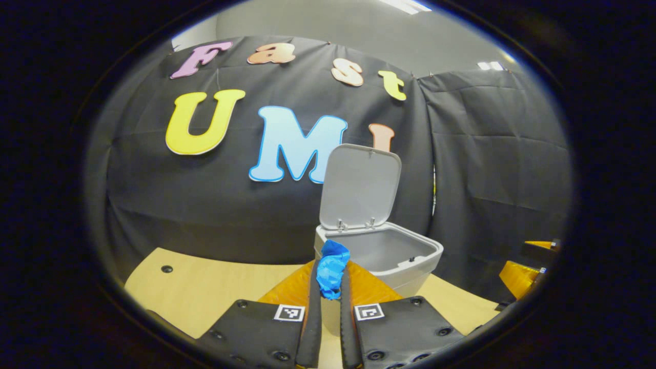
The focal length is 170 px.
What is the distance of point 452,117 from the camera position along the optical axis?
2.628ft

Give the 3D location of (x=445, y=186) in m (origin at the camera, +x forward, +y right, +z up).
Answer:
(0.864, 0.787, 0.021)

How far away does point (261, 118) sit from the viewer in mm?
565

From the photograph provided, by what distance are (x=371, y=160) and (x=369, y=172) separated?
0.033 metres

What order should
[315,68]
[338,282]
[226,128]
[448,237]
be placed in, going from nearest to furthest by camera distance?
[338,282]
[226,128]
[315,68]
[448,237]

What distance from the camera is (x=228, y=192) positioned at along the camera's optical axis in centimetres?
53.9

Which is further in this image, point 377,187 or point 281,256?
point 281,256

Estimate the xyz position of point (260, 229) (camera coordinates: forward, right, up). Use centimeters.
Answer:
(60.0, -25.8, -18.5)

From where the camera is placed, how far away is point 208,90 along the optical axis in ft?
1.498

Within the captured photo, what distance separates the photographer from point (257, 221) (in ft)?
1.942

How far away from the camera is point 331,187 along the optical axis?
1.127 feet

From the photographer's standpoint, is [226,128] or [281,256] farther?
[281,256]

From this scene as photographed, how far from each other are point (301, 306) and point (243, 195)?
0.583m

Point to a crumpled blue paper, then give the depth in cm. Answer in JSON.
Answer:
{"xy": [330, 269], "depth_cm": 11.2}

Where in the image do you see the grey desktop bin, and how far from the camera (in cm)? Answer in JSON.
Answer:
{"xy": [409, 263], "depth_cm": 20.6}

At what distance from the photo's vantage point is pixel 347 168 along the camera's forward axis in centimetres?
34.3

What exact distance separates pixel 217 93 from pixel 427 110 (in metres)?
1.399

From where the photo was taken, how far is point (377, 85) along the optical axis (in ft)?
2.698

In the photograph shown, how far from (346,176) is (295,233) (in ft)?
1.423
